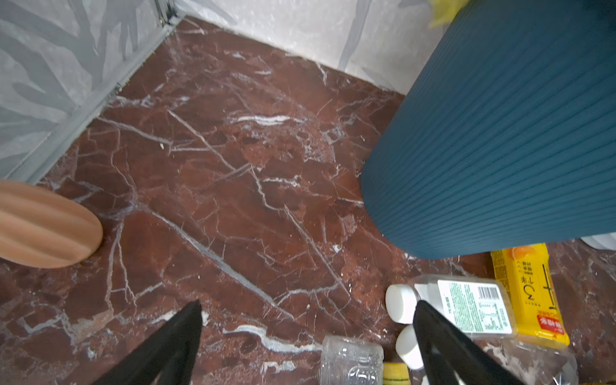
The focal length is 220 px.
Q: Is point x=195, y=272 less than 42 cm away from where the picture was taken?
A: Yep.
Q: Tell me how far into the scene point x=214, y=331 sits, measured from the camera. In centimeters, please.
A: 23.2 cm.
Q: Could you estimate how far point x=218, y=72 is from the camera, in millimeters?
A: 388 mm.
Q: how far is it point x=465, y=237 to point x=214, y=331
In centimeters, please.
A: 28.3 cm.
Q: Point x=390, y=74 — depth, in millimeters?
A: 482 mm.
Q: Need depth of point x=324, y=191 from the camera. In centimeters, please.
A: 33.4 cm.
